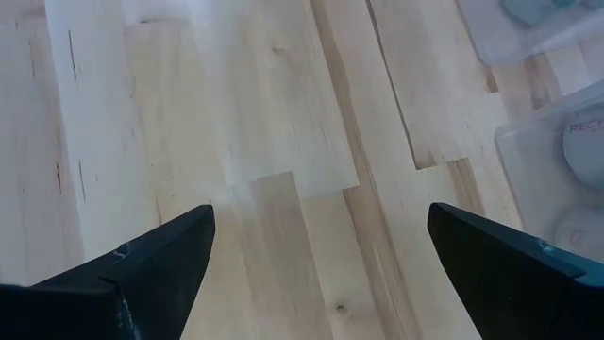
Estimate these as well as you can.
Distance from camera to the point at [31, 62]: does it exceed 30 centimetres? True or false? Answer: False
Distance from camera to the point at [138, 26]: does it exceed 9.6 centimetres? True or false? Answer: True
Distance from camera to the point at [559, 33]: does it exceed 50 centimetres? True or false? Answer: False
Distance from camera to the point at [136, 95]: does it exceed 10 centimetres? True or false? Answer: True
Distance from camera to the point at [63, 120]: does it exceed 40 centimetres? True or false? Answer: False
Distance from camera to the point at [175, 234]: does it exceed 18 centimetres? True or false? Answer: False
